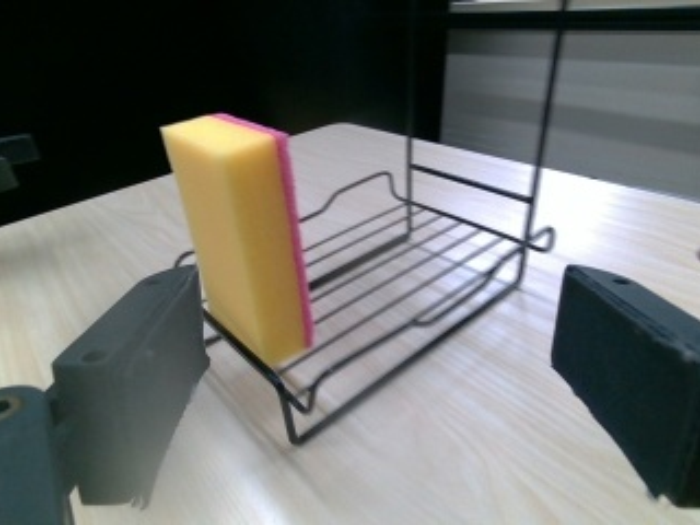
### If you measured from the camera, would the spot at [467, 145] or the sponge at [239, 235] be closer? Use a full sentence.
Between the spot at [467, 145] and the sponge at [239, 235], the one closer to the camera is the sponge at [239, 235].

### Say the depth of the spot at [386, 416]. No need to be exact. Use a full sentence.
The spot at [386, 416] appears at a camera distance of 24 cm.

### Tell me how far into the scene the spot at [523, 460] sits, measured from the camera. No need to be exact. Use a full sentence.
In camera coordinates, the spot at [523, 460] has a depth of 22 cm.

